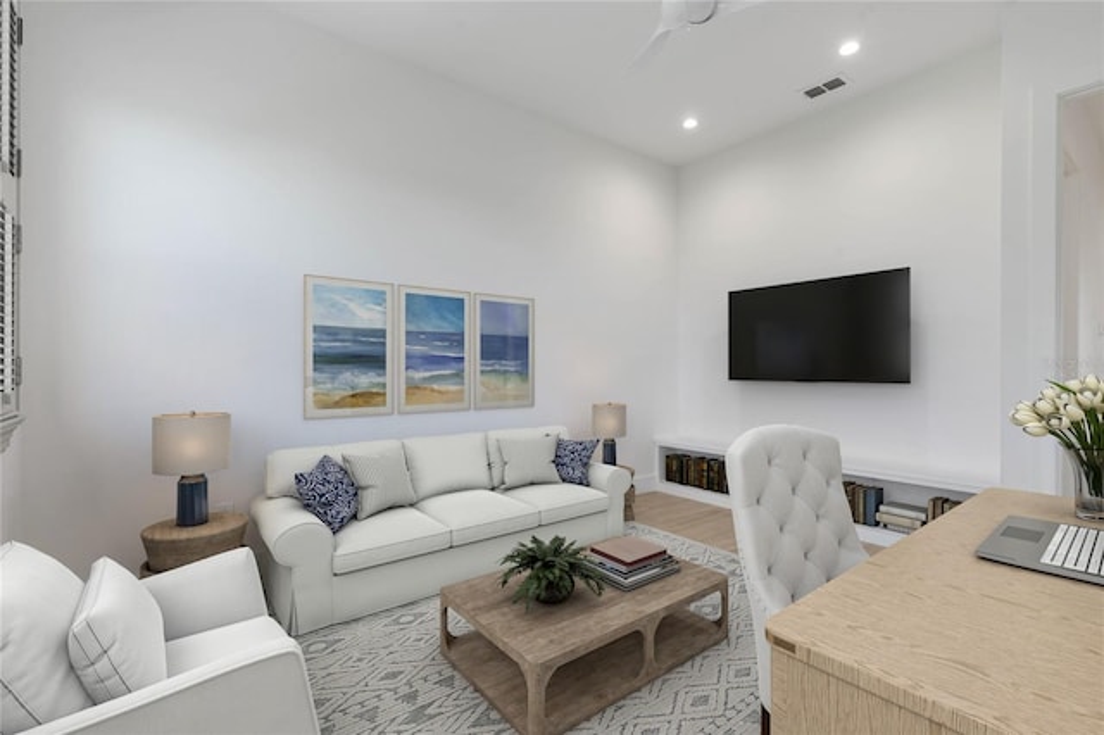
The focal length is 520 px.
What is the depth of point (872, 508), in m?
3.846
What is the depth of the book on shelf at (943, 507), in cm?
352.1
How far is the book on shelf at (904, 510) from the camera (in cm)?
369.1
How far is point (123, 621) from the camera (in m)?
1.202
